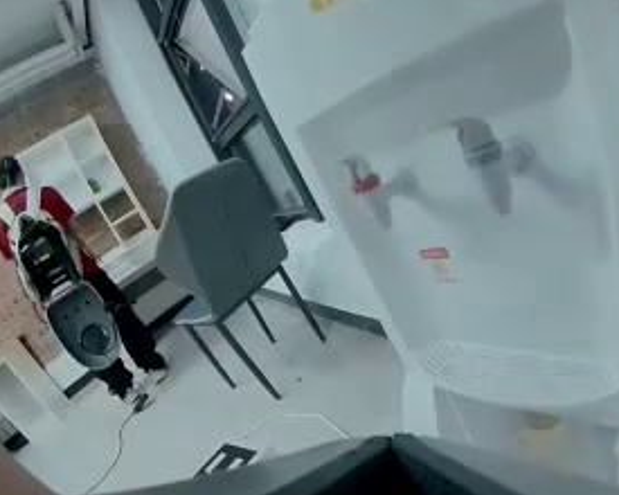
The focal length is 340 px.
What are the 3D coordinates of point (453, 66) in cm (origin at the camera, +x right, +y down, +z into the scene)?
(8.4, -11.5, 18.6)

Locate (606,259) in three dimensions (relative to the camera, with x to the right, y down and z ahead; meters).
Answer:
(0.206, 0.005, 0.181)

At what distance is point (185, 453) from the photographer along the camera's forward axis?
123.5 centimetres

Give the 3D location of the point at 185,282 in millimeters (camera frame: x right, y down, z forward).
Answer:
(-374, 101, 1026)

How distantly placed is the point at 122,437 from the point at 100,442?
25.9cm

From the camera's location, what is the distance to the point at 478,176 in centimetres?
18.7

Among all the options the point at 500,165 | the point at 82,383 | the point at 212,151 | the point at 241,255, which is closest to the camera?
the point at 500,165

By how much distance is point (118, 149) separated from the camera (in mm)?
3071

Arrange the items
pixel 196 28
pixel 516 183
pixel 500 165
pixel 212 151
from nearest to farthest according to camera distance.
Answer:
pixel 500 165
pixel 516 183
pixel 196 28
pixel 212 151

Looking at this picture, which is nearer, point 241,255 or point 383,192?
point 383,192

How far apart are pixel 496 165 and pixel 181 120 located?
8.345ft

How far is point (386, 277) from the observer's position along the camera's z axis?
14.18 inches

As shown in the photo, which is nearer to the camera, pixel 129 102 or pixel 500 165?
pixel 500 165

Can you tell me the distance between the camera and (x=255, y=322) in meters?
2.00

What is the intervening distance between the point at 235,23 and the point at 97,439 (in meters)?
2.37

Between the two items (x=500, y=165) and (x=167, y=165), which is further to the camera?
(x=167, y=165)

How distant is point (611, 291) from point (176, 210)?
3.154 feet

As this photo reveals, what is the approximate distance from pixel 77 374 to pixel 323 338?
2.76 m

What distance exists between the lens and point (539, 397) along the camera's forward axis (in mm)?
243

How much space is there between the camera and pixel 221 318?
1101 millimetres

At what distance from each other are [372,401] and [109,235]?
2.90 meters

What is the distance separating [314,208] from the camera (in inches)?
66.49

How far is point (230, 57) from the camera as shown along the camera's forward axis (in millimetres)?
1521
